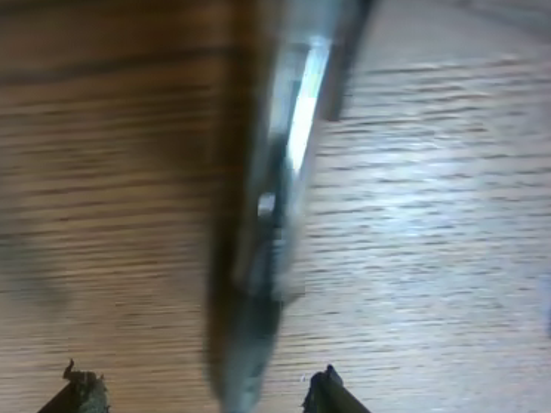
Can you measure the surface at column 196, row 351 to the dark pen at column 273, row 178?
Answer: 54 mm
what depth is the surface at column 313, row 320 at
Answer: 112 mm
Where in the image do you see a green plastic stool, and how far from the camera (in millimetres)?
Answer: The camera can't see the green plastic stool from here.
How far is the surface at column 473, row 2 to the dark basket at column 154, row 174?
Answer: I can't find the dark basket in this picture.
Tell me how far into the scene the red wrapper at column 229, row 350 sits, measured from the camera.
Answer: I don't see any red wrapper in this image.
